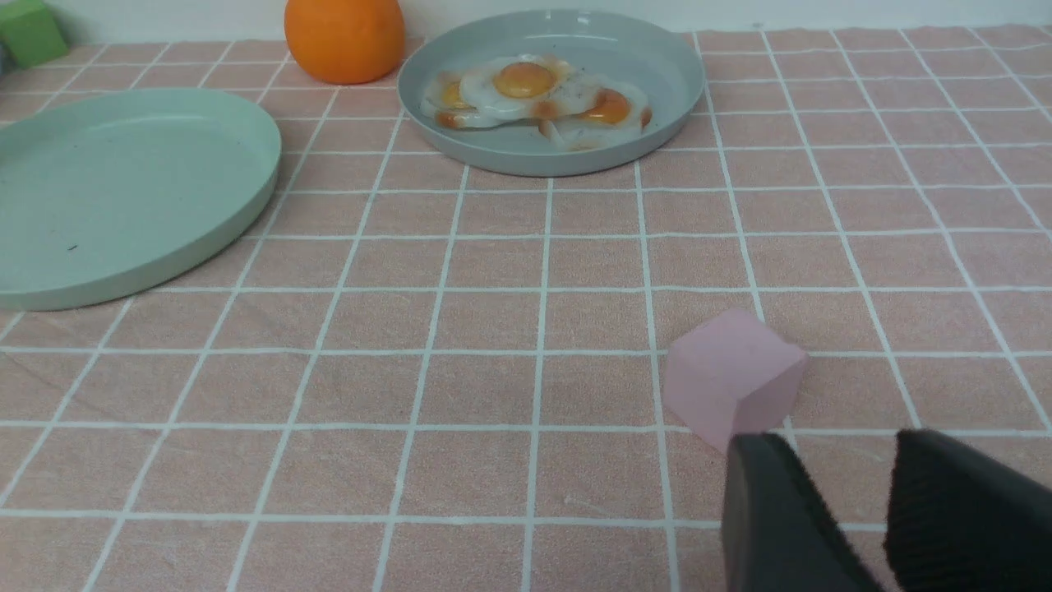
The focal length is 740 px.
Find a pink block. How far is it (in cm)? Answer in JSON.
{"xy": [731, 379], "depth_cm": 25.7}
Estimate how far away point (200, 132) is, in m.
0.455
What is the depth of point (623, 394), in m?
0.301
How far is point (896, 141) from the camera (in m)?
0.429
